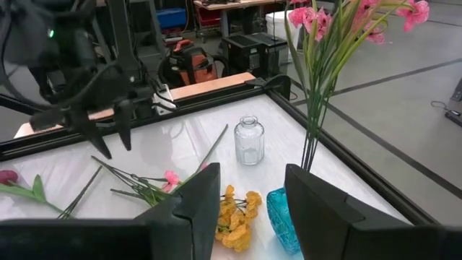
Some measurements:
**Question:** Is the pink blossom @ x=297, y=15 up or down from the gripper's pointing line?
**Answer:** Up

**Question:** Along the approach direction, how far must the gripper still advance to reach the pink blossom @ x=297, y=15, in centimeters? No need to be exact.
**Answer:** About 15 centimeters

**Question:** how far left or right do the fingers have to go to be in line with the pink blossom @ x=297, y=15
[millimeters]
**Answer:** Right: 50 millimeters

